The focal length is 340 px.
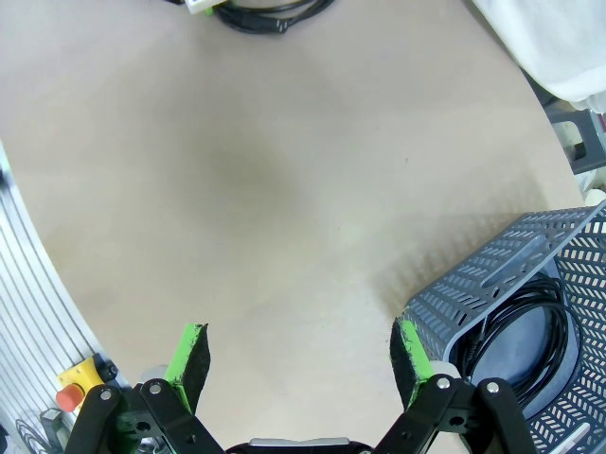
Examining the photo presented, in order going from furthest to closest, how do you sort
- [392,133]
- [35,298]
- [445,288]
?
1. [35,298]
2. [392,133]
3. [445,288]

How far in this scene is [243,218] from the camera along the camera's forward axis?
327mm

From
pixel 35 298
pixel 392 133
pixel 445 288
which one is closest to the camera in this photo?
pixel 445 288

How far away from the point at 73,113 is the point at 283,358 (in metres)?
0.36

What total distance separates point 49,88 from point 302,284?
0.38 m

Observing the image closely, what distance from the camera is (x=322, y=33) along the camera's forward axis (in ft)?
1.03

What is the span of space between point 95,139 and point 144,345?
0.762 feet

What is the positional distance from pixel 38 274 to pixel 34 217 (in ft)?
0.73

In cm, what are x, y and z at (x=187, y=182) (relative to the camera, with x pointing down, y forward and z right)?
(-5.2, 32.3, -11.4)

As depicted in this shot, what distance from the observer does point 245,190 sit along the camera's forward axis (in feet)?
1.07

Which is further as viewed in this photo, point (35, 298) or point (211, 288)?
point (35, 298)

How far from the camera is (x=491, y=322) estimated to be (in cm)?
30.7

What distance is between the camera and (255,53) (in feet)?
1.03

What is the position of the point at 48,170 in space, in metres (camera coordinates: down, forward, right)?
(-0.075, 0.315, -0.295)

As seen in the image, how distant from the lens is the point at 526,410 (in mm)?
352

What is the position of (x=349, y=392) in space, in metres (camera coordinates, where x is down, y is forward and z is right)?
(0.171, 0.345, 0.051)

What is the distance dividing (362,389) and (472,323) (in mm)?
178

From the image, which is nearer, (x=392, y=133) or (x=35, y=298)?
(x=392, y=133)

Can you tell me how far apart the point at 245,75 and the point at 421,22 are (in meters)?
0.21

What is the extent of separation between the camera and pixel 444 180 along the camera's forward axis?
1.086ft

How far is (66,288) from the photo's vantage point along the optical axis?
0.33 meters

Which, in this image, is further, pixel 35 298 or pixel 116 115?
pixel 35 298

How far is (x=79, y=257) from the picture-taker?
0.32 metres
